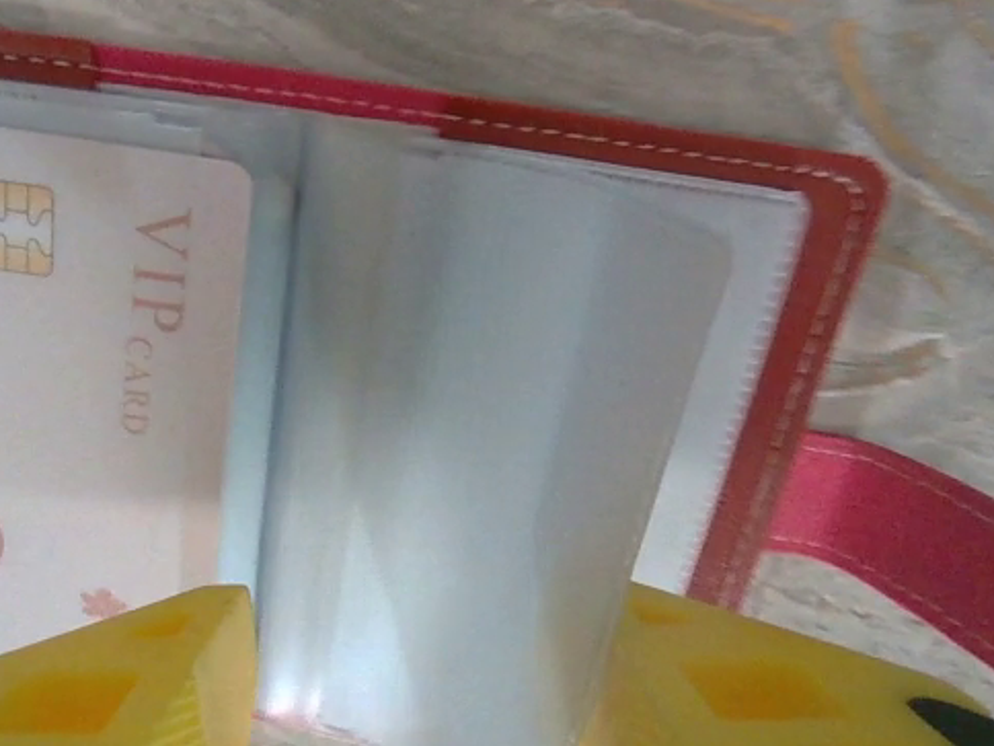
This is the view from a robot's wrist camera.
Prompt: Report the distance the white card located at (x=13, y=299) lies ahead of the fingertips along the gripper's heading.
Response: 2.1 centimeters along the approach axis.

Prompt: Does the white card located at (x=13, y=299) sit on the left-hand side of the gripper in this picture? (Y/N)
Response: Y.

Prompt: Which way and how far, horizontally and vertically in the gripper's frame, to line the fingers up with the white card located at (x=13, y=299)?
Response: Go 4.9 centimeters left and 3.2 centimeters up.

